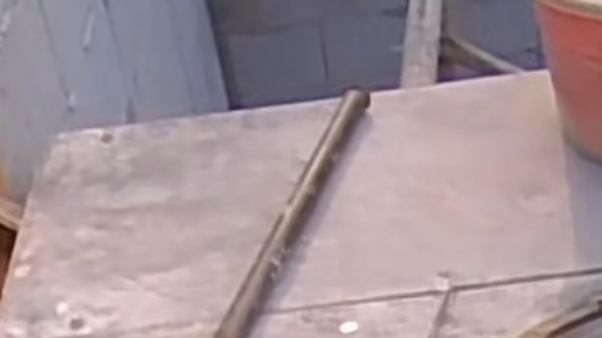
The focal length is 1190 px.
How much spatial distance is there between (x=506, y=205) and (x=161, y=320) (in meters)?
0.307

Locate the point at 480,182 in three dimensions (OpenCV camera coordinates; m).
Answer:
(0.161, 0.013, 1.054)

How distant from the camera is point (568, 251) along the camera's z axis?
3.145ft

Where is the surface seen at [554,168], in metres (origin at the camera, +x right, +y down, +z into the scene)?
(0.231, 0.000, 1.071)

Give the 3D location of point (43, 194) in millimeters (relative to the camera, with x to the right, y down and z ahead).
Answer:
(-237, 23, 1126)

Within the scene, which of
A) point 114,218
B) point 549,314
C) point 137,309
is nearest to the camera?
point 549,314

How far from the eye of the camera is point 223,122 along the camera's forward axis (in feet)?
3.910

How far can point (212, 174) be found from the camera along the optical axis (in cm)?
114.4

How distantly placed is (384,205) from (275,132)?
15.9 cm

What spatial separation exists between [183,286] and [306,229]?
4.52 inches

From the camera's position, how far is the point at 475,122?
1.120 meters

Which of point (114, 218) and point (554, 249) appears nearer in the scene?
point (554, 249)

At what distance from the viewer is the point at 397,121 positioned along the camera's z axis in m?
1.145

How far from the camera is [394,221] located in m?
1.030

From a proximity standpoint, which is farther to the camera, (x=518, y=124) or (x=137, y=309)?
(x=518, y=124)

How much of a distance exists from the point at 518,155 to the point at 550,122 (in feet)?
0.211

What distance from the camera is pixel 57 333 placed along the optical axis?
961 mm

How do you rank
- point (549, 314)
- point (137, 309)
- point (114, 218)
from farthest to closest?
point (114, 218) → point (137, 309) → point (549, 314)

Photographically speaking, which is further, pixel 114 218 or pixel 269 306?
pixel 114 218

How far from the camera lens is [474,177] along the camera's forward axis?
1.060 m

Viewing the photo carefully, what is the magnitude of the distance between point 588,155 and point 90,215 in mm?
454

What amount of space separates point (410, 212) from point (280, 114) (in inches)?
7.84

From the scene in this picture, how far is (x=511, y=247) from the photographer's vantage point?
974 mm
